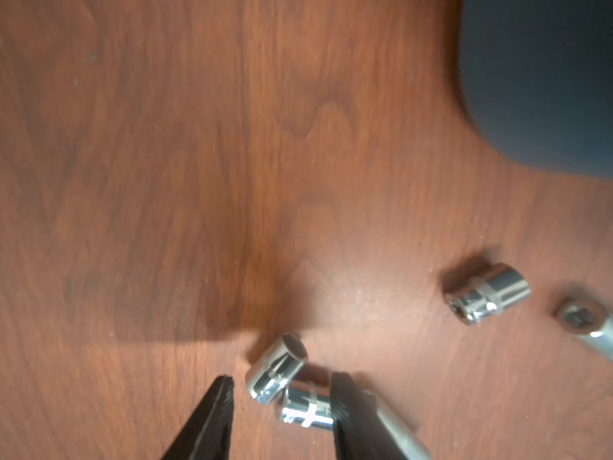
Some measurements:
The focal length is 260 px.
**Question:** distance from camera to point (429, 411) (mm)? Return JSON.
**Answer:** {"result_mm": 142}

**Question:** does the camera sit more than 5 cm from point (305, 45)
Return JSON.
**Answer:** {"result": true}

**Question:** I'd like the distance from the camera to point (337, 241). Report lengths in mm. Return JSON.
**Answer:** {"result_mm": 109}

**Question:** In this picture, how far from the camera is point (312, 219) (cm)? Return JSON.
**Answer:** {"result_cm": 10.5}

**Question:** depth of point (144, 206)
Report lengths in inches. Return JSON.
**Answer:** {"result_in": 3.7}

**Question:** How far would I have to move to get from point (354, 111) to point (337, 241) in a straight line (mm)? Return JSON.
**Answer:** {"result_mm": 47}

